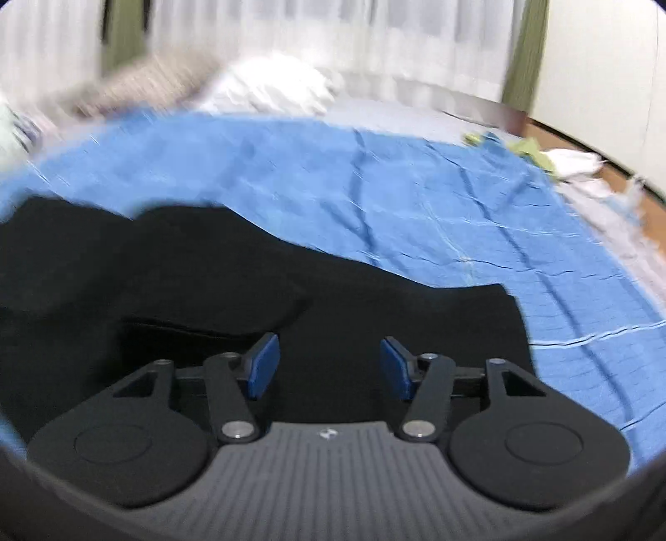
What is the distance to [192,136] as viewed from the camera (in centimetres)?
58.0

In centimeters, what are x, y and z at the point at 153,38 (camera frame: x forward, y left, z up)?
(122.4, 104.4, 133.1)

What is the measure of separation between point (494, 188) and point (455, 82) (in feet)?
4.068

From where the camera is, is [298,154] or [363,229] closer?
[363,229]

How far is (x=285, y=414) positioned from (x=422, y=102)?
1735mm

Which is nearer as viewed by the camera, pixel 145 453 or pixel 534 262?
pixel 145 453

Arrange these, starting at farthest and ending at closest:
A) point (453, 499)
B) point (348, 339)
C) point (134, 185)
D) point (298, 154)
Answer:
point (298, 154) → point (134, 185) → point (348, 339) → point (453, 499)

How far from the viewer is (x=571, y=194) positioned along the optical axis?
1.959ft

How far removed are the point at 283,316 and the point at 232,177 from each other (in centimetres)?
29.9

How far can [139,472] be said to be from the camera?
0.124ft

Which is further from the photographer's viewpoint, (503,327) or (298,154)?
(298,154)

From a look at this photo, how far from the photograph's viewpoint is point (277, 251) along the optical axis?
272 millimetres

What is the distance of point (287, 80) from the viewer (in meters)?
0.964

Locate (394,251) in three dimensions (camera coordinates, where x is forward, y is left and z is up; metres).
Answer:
(0.322, -0.066, 0.015)

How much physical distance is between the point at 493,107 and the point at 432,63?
43.7cm

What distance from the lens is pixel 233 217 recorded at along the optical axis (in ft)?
0.955

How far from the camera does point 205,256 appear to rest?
0.811 ft

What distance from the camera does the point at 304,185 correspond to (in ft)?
1.426

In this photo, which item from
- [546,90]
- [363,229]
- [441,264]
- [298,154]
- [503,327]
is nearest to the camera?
[503,327]

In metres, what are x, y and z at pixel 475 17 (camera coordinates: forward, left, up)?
(1.093, -0.748, 1.291)

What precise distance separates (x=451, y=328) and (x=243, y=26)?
5.748ft

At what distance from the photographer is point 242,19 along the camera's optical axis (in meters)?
1.209

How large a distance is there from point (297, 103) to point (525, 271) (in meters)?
0.931
